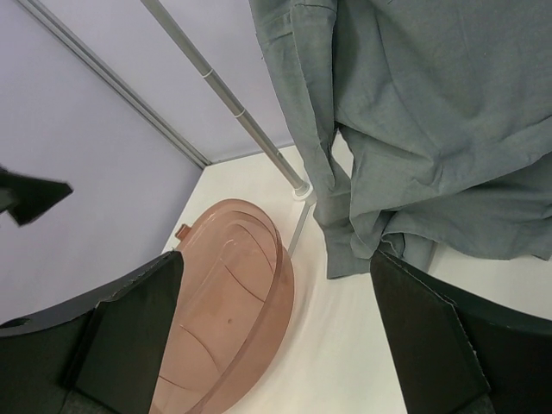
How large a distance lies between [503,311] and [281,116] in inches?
32.81

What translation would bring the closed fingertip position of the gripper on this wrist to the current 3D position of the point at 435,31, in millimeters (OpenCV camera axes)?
(143, -181, 153)

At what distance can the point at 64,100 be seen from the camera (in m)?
0.841

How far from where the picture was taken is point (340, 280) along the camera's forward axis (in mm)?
588

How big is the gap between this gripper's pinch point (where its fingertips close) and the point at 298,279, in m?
0.506

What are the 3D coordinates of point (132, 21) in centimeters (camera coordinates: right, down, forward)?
(-33.2, -42.6, 75.3)

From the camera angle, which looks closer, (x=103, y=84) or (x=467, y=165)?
(x=467, y=165)

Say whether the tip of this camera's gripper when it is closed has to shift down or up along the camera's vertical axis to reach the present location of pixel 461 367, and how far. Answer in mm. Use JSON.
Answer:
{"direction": "down", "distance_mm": 17}

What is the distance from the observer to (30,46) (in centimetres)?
79.1

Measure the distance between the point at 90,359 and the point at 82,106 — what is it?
0.975 meters

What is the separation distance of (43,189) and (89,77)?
2.161 ft

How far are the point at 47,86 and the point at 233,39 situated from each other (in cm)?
48.1

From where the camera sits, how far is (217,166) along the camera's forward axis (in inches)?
42.74

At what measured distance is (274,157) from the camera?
2.171ft

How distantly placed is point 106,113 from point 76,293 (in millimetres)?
485

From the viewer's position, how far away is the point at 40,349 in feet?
0.201

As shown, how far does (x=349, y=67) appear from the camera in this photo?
34.3cm

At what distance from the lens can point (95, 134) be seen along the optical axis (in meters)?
0.895

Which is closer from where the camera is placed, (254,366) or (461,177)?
(461,177)

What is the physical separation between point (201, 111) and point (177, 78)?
111 mm

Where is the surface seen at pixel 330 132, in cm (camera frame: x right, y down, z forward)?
(5.7, -8.7, 37.7)

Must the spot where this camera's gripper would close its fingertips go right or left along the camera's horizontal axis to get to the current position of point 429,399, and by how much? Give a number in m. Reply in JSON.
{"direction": "right", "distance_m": 0.044}

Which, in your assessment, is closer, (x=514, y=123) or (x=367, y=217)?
(x=514, y=123)

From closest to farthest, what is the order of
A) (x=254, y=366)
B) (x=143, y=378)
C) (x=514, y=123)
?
1. (x=143, y=378)
2. (x=514, y=123)
3. (x=254, y=366)

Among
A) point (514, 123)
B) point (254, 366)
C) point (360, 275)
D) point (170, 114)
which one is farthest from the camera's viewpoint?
point (170, 114)

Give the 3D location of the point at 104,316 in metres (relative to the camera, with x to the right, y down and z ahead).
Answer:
(-0.044, 0.027, 0.084)

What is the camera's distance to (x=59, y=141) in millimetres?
828
